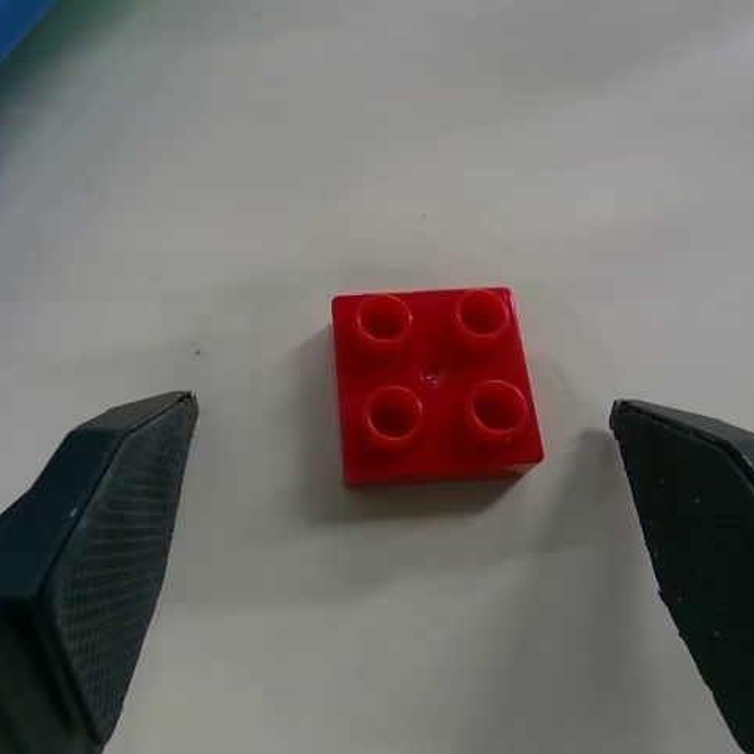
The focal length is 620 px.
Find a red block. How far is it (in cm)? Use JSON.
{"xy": [431, 362], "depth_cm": 10.7}
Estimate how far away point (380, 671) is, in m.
0.097
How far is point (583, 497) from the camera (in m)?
0.108
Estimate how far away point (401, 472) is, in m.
0.101
